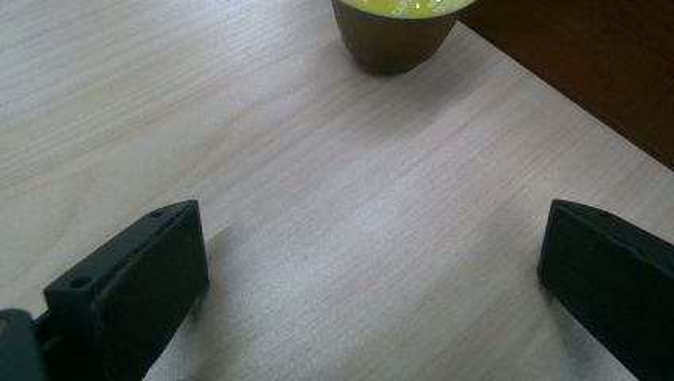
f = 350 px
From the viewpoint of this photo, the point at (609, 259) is 6.7 centimetres away.
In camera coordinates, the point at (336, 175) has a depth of 11.4 centimetres.
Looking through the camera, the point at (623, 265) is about 6.4 centimetres away.
